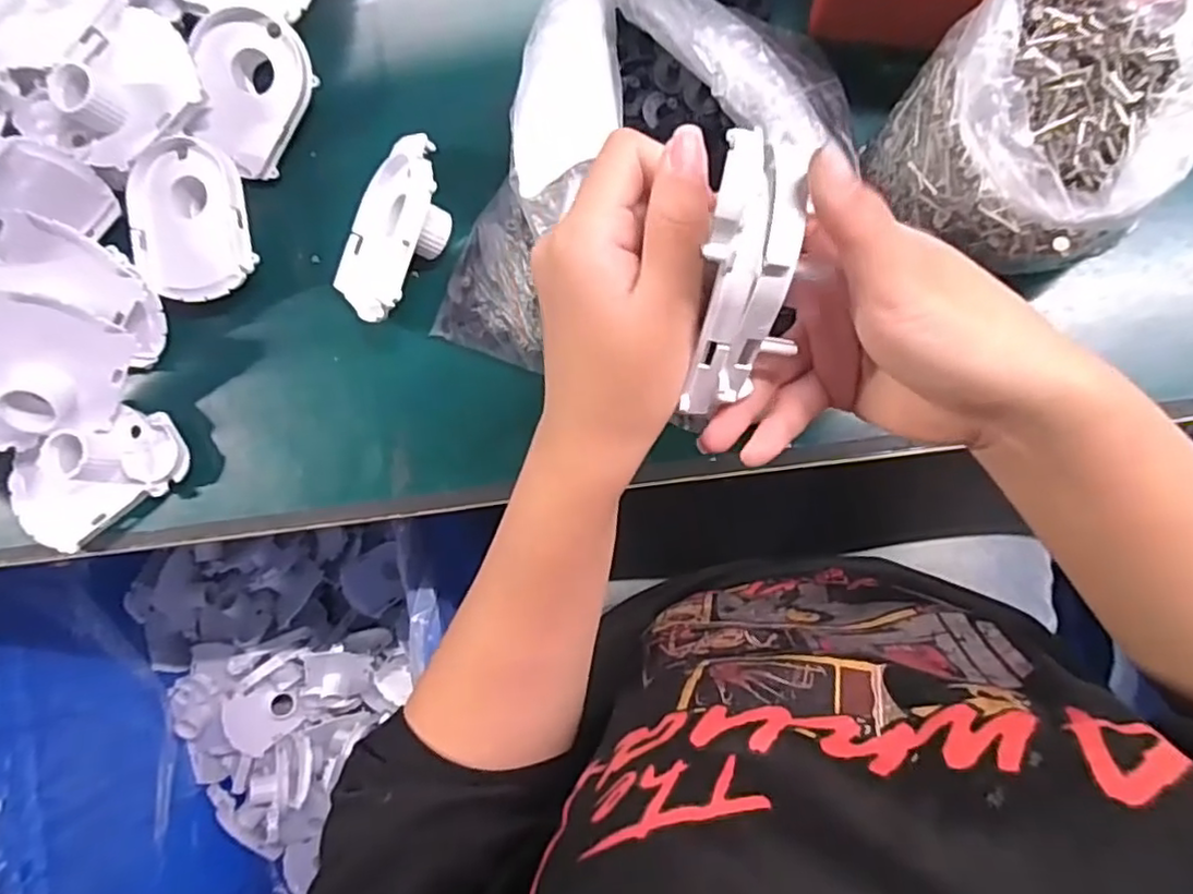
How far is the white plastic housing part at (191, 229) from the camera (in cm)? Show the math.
Opposite edges: (191, 136), (191, 303)
Actual span ≈ 9.3 cm
Apparent span = 303 − 136 = 167 px
Focal length ≈ 690 px
Distance = focal length × actual span / apparent span = 690 × 9.3 / 167 = 38.4 cm
